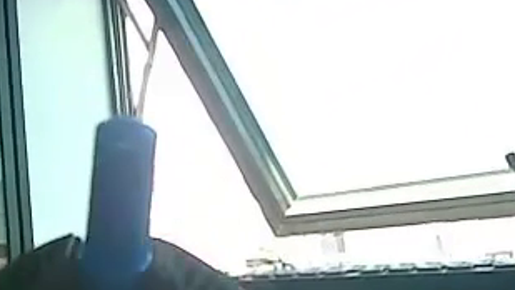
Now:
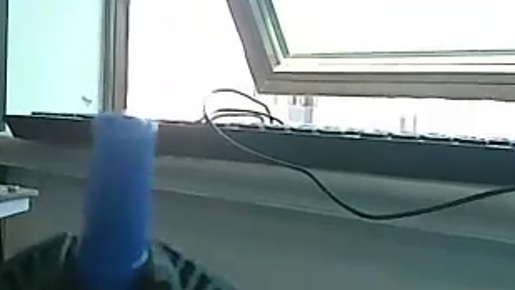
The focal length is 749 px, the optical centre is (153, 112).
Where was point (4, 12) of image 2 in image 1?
[24, 193]
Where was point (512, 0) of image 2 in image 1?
[492, 124]
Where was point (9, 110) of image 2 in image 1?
hidden
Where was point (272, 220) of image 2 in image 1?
out of view
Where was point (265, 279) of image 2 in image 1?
out of view
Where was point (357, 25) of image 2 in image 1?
[355, 163]
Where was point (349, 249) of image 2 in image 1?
out of view
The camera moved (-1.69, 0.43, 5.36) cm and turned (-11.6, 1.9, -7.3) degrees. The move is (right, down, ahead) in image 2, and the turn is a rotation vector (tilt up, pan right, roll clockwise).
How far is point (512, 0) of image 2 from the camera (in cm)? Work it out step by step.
Match in image 1: (492, 124)
Lens distortion: small
With the camera's turn undone = (492, 124) rotated by (11.6, -1.9, 7.3) degrees = (472, 14)
Parallax in x = 472 - 512 = -40 px
Pixels from centre = 472 - 153 = 319 px
Depth = (focal length × move right - pixels from centre × move ahead) / parallax = (749 × (-1.69) - 319 × 5.36) / (-40) = (-1265.81 - 1709.84) / (-40) = -2975.65 / (-40) = 74.4 cm
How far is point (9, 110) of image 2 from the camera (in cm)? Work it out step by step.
Match in image 1: hidden, so can't triangulate
Depth by eye ≈ 76.6 cm
